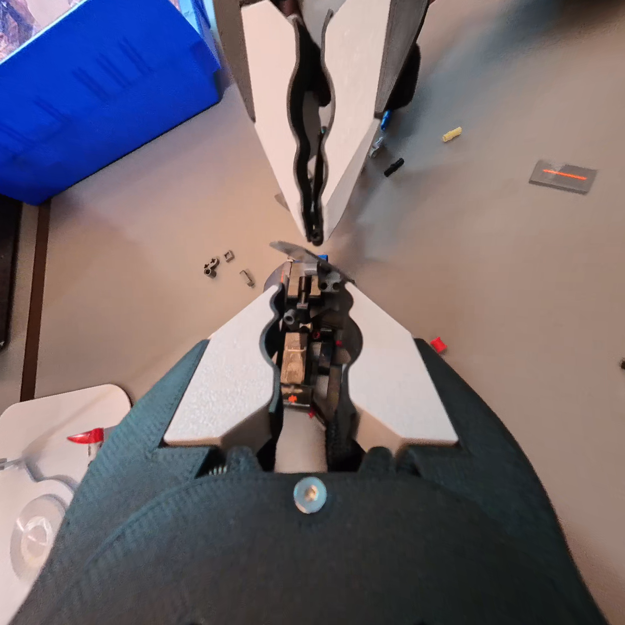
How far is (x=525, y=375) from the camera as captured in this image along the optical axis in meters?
0.158

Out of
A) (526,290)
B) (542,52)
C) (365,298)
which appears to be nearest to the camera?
(365,298)

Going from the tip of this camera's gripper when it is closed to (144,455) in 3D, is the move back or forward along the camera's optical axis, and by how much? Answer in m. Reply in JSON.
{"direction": "back", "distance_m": 0.092}

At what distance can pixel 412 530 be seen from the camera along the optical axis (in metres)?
0.045

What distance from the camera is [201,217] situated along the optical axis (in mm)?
250

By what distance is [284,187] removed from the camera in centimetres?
14.5

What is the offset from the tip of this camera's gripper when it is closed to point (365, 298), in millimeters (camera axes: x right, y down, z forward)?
(23, 9, -35)

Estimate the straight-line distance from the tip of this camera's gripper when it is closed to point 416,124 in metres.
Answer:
0.168

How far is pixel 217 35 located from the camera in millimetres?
299

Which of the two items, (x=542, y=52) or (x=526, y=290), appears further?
(x=542, y=52)

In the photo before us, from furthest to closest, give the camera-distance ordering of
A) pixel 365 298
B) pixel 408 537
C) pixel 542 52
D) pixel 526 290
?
pixel 542 52 → pixel 526 290 → pixel 365 298 → pixel 408 537

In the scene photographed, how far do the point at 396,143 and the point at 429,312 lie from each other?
140mm

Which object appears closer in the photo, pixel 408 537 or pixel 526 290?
pixel 408 537

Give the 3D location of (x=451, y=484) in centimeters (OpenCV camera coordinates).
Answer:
(2.9, 3.5, 5.4)

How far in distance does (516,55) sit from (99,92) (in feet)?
1.124

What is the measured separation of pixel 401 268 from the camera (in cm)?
19.1

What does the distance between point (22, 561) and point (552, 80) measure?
21.47 inches

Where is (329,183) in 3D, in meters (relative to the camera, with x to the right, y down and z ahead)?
(0.009, -0.066, 0.135)

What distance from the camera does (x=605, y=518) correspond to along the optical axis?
137 millimetres

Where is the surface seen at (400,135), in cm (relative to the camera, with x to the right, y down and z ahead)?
(7.1, -14.2, 21.1)

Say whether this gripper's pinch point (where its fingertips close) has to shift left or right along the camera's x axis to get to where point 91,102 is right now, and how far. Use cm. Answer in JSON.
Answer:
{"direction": "left", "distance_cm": 19.9}

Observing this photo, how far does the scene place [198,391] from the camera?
0.243 feet

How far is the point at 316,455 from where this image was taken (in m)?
0.181

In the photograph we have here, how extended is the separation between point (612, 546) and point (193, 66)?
1.441 ft

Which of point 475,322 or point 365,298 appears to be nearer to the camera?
point 365,298

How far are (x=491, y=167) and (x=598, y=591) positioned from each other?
251 millimetres

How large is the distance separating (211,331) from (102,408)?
121 mm
